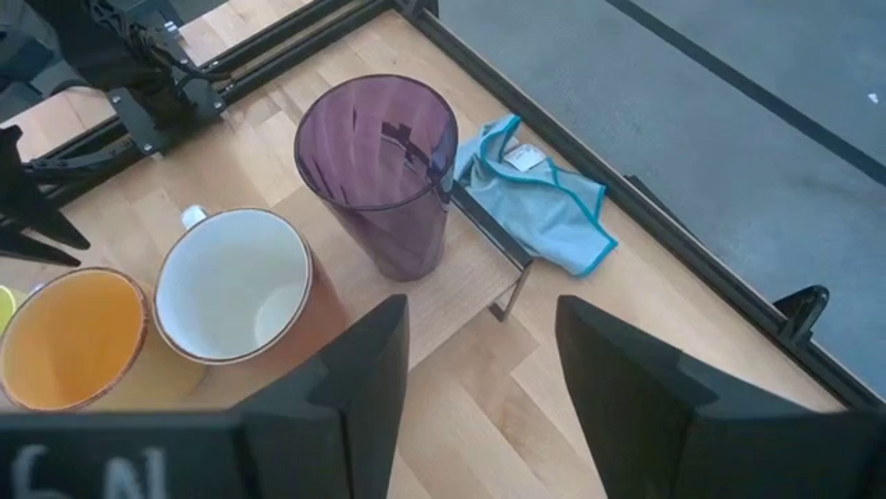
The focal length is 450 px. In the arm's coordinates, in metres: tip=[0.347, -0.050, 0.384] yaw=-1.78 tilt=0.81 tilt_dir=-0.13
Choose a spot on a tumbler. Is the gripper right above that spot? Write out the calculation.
Tumbler: at (381, 165)
Spot straight below the gripper: (482, 433)
Gap right in the picture ≈ -0.068 m
Gap up in the picture ≈ 0.166 m
Picture right, in the arm's axes = (cos(yaw), sin(yaw)) = (cos(-1.78), sin(-1.78)) = (-0.208, -0.978)
Picture up, in the arm's axes = (-sin(yaw), cos(yaw)) = (0.978, -0.208)
Move = gap right × picture right + gap up × picture up = -0.068 × (-0.208, -0.978) + 0.166 × (0.978, -0.208) = (0.176, 0.032) m
Target = tip + move = (0.347, -0.050) + (0.176, 0.032) = (0.523, -0.018) m
Distance to move = √(0.176² + 0.032²) = 0.179 m
Lined up (within 0.02 m)? 0.179 ≥ 0.02, so no
